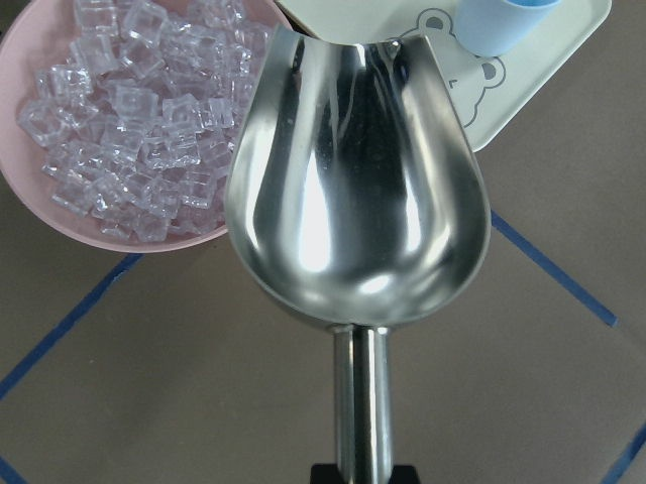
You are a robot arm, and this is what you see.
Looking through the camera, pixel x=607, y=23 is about 42 cm away.
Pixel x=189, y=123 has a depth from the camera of 33 cm.
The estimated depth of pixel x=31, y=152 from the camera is 31 cm.
